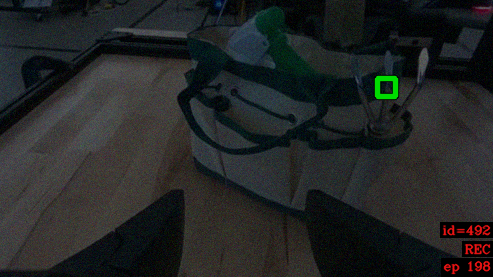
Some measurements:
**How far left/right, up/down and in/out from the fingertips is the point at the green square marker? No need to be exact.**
right by 103mm / up by 16mm / forward by 125mm

